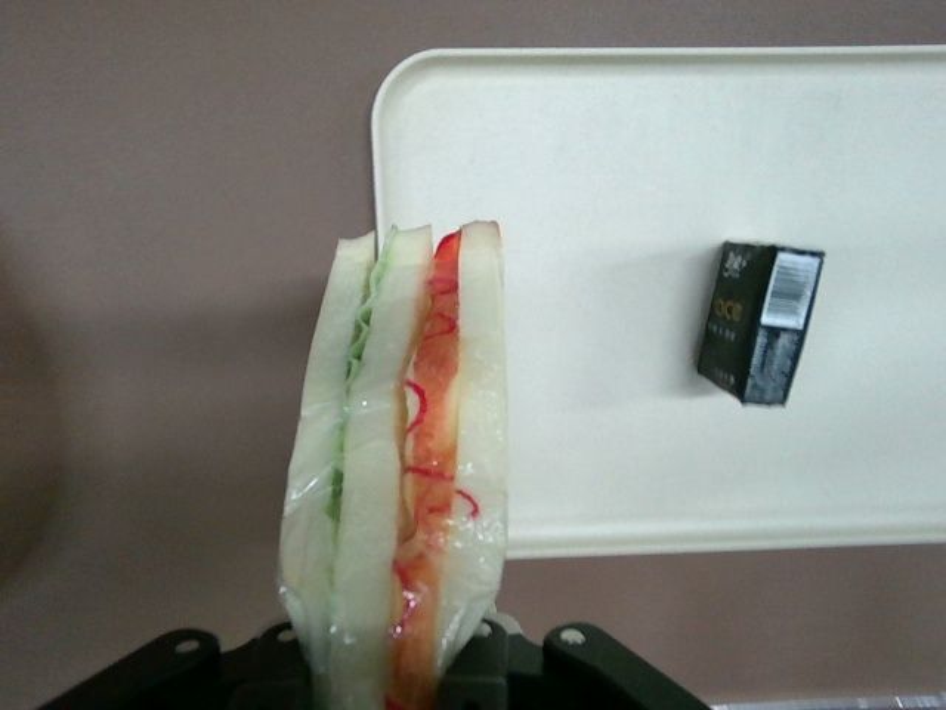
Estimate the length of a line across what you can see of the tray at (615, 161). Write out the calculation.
Physical span ≈ 27.3 cm
Edges: (658, 50), (662, 550)
Apparent span = sqrt((662 - 658)^2 + (550 - 50)^2) = 500 px
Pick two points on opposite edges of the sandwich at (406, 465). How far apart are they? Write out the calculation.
Physical span ≈ 4.7 cm
Edges: (290, 465), (506, 465)
Apparent span = 506 - 290 = 216 px
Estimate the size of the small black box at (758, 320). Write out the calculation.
Physical span ≈ 7.2 cm
Edges: (740, 400), (775, 246)
Apparent span = sqrt((775 - 740)^2 + (400 - 246)^2) = 158 px
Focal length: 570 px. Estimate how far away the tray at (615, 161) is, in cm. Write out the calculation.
Distance = focal length * physical span / apparent span = 570 * 27.3 / 500 = 31.1 cm
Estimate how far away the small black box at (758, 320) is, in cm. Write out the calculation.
Distance = focal length * physical span / apparent span = 570 * 7.2 / 158 = 26.0 cm
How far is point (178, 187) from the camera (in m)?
0.29
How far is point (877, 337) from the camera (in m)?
0.32
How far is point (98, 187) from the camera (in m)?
0.29
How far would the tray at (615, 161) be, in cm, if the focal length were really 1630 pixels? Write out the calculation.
Distance = focal length * physical span / apparent span = 1630 * 27.3 / 500 = 89.0 cm
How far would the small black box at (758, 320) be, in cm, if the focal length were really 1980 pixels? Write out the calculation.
Distance = focal length * physical span / apparent span = 1980 * 7.2 / 158 = 90.2 cm
